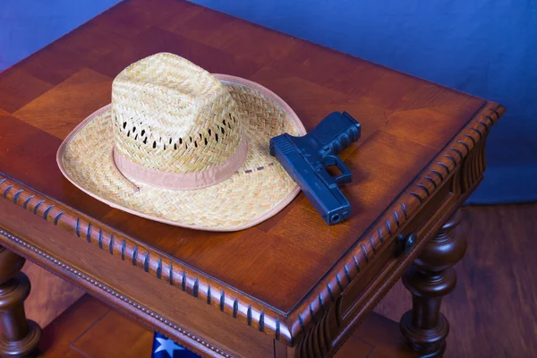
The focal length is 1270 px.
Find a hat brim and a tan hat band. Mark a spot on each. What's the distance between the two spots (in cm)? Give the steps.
Hat brim: pixel (196, 203), depth ≈ 175.8 cm
Tan hat band: pixel (186, 177), depth ≈ 177.0 cm
Offset in the image plane ≈ 3.9 cm
Depth offset = 177.0 - 175.8 = 1.2 cm
Straight-line distance = sqrt(offset in the image plane^2 + depth offset^2) = sqrt(3.9^2 + 1.2^2) = 4.1 cm
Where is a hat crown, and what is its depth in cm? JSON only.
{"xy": [174, 116], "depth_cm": 173.3}
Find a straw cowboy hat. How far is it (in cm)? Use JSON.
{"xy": [184, 148], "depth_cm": 173.8}
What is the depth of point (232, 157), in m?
1.79
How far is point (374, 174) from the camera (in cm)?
179.5
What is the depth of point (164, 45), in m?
2.08
